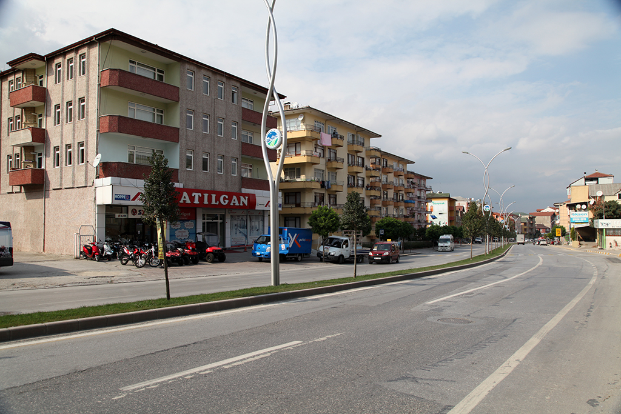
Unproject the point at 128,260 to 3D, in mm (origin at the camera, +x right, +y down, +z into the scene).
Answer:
(-10020, 2968, 22609)

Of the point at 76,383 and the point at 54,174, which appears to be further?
the point at 54,174

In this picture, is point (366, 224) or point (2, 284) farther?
point (366, 224)

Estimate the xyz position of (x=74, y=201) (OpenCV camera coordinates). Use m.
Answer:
(-15.46, -0.36, 26.91)

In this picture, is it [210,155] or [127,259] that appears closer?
[127,259]

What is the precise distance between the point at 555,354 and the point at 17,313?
34.4ft

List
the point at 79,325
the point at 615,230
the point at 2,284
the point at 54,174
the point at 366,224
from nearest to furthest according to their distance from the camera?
1. the point at 79,325
2. the point at 2,284
3. the point at 366,224
4. the point at 54,174
5. the point at 615,230

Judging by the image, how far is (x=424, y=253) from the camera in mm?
56719

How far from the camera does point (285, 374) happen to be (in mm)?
5176

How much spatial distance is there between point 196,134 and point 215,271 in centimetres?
1323

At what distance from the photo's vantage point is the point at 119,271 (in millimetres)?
19984

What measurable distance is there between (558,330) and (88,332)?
8768 millimetres

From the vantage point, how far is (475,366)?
5699mm

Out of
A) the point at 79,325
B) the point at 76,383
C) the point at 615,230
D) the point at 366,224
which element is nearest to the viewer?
the point at 76,383

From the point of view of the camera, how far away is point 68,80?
28.5 meters

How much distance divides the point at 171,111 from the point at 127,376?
28.3 m

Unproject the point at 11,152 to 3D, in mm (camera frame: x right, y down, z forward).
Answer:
(-24313, -4434, 33406)

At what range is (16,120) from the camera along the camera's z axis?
108ft

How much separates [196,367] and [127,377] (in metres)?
0.84

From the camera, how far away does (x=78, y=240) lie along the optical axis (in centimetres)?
2562

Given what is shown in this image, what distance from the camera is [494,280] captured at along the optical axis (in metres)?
17.6

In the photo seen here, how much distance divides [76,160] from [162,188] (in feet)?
68.6

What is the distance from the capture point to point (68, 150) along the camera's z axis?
28.0m
